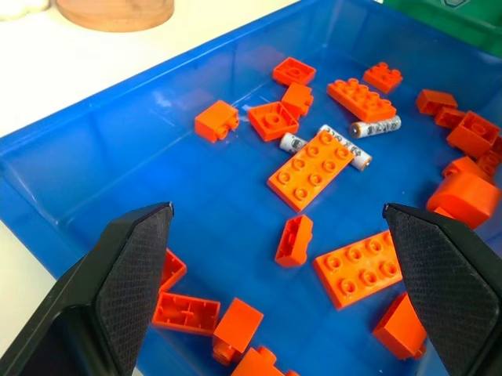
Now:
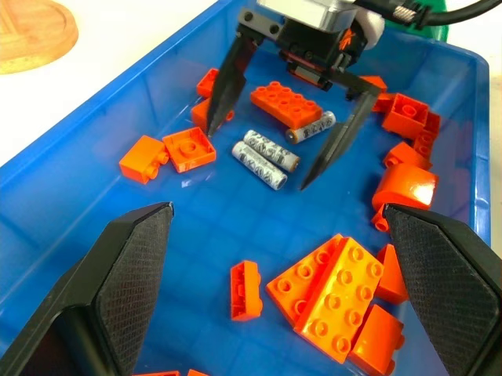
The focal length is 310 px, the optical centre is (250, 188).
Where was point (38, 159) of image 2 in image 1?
[137, 90]
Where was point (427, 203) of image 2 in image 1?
[488, 213]
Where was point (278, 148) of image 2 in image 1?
[342, 139]
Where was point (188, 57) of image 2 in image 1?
[274, 40]
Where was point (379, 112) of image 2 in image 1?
[445, 127]
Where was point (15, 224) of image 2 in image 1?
[104, 143]
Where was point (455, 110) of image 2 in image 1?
out of view
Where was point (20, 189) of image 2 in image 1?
[116, 112]
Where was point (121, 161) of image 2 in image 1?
[198, 117]
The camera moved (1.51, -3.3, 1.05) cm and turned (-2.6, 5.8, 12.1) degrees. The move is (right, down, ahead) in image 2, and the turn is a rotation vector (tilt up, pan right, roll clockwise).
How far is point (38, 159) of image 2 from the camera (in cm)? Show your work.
Match in image 1: (137, 90)
Lens distortion: small
With the camera's turn undone = (137, 90) rotated by (2.6, -5.8, -12.1) degrees = (77, 100)
Shift in y = 100 − 159 = -59 px
Pixels from centre = 100 − 188 = -88 px
Depth = (focal length × move down − pixels from centre × move ahead) ÷ shift = (310 × (-3.3) − (-88) × 1.05) ÷ (-59) = (-1023 − (-92.4)) ÷ (-59) = -930.6 ÷ (-59) = 15.8 cm
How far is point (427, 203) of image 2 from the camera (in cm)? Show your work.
Match in image 1: (488, 213)
Lens distortion: small
With the camera's turn undone = (488, 213) rotated by (2.6, -5.8, -12.1) degrees = (440, 154)
Shift in y = 154 − 203 = -49 px
Pixels from centre = 154 − 188 = -34 px
Depth = (focal length × move down − pixels from centre × move ahead) ÷ shift = (310 × (-3.3) − (-34) × 1.05) ÷ (-49) = (-1023 − (-35.7)) ÷ (-49) = -987.3 ÷ (-49) = 20.1 cm
